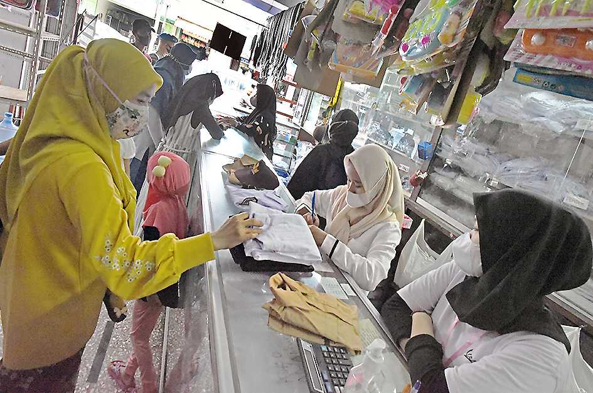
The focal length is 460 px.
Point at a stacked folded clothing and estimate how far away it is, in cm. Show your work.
Pixel: (312, 314)
Opposite edges: (272, 292), (359, 337)
Size in pixels = sqrt((359 - 272)**2 + (337 - 292)**2) = 98 px
True size ~ 28.2 cm
Distance from the camera = focal length * true size / size in pixels = 460 * 28.2 / 98 = 132.4 cm
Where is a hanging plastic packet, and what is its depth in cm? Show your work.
Pixel: (355, 59)
Opposite edges: (334, 51), (380, 68)
Size in pixels = sqrt((380 - 334)**2 + (68 - 51)**2) = 49 px
True size ~ 20.4 cm
Distance from the camera = focal length * true size / size in pixels = 460 * 20.4 / 49 = 191.5 cm
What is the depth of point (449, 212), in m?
2.80
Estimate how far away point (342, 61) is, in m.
1.93
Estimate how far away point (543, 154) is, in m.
2.41
